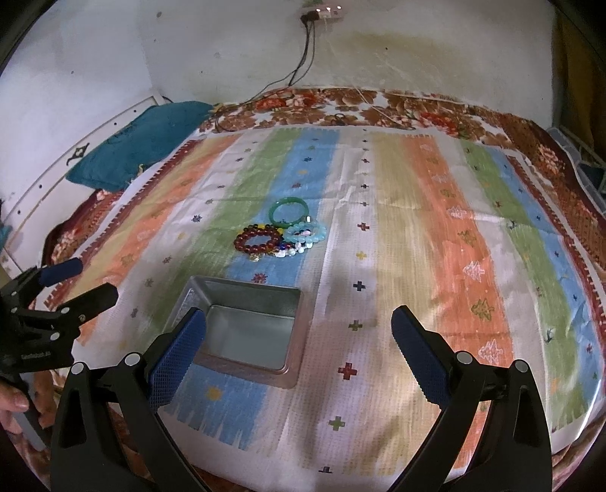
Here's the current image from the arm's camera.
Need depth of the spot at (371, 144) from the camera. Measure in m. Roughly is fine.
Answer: 0.58 m
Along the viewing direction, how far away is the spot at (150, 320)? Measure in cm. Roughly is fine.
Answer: 28 cm
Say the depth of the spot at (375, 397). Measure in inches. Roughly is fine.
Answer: 8 in
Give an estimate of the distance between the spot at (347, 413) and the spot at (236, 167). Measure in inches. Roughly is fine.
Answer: 23 in
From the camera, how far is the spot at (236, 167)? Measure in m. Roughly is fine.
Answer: 0.57 m
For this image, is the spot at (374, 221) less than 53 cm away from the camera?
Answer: yes
